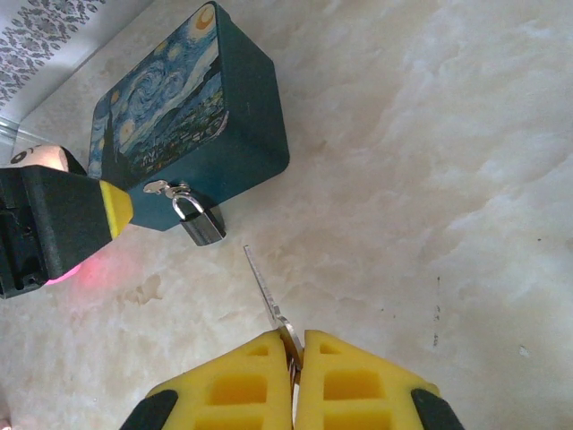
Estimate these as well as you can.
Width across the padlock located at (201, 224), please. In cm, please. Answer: 2.6 centimeters
